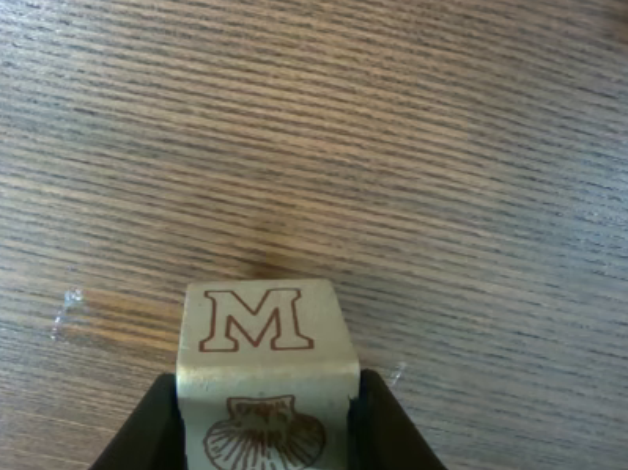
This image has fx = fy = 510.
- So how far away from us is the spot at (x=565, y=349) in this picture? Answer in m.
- About 0.141 m from the camera.
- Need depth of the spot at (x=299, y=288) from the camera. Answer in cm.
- Somewhere near 11.2 cm.
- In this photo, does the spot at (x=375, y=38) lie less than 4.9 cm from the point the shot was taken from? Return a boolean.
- false
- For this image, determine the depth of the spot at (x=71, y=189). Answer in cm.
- It's roughly 11.7 cm from the lens.
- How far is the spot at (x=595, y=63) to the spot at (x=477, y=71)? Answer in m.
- Approximately 0.025 m.
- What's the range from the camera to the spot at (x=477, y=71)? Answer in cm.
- Looks like 11.3 cm.
